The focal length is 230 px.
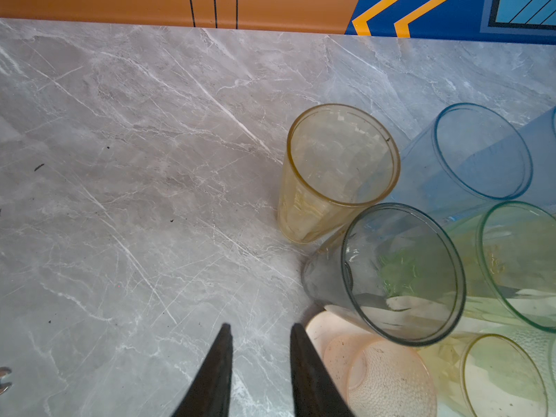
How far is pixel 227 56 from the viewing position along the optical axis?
361 mm

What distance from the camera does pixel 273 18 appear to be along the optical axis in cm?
40.1

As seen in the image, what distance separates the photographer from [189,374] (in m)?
0.234

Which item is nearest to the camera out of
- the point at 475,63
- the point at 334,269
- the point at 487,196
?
the point at 334,269

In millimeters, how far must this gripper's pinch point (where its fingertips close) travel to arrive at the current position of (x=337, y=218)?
105

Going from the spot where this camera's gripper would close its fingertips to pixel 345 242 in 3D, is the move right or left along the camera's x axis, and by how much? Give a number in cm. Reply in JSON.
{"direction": "right", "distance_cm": 5.0}

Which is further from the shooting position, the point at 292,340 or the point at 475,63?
the point at 475,63

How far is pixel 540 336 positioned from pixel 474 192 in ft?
0.511

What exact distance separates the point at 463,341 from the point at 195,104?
388 millimetres

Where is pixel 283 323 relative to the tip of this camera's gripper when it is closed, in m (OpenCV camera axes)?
(0.012, 0.070, 0.169)

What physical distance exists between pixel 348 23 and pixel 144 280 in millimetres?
509

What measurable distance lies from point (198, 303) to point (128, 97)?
278 millimetres

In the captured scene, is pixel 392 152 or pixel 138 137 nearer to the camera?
pixel 392 152

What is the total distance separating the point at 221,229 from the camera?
28.2cm

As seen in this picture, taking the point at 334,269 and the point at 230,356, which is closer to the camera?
the point at 230,356

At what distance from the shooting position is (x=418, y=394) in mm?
203

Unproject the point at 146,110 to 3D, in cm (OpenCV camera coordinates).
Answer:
(-18.2, -12.7, 31.0)

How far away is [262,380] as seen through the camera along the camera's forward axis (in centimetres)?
24.5

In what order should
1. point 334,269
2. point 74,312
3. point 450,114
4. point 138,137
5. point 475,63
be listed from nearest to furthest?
point 334,269, point 450,114, point 74,312, point 138,137, point 475,63

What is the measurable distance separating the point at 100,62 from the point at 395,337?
18.06 inches

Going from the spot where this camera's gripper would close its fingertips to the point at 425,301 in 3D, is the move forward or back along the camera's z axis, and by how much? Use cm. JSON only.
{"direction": "forward", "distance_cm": 8.5}

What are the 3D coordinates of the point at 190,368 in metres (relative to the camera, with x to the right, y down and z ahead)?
(-0.090, 0.152, 0.236)

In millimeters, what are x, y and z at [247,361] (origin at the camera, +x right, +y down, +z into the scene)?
(-33, 150, 247)

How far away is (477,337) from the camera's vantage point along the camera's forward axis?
21.2 centimetres

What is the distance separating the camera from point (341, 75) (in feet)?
1.274

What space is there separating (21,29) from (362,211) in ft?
1.708

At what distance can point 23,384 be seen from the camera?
0.679 ft
